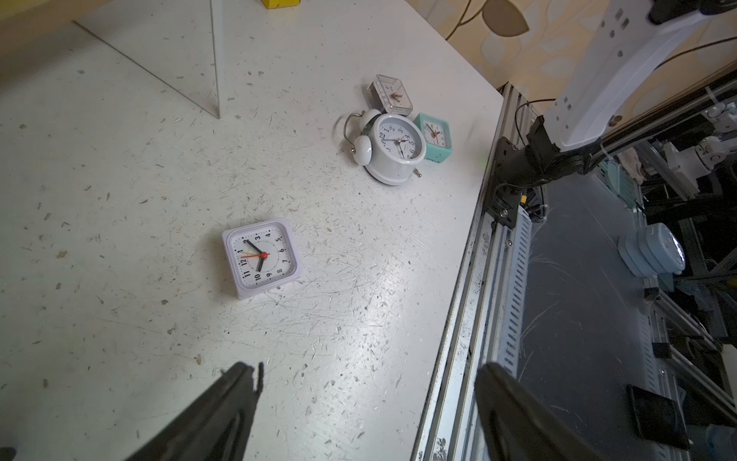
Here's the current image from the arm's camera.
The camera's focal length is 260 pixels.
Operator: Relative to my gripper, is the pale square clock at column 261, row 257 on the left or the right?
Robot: It's left for the pale square clock at column 261, row 257.
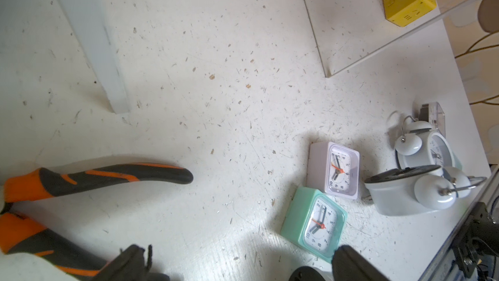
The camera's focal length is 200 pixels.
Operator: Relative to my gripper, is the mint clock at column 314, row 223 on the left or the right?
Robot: It's right for the mint clock at column 314, row 223.
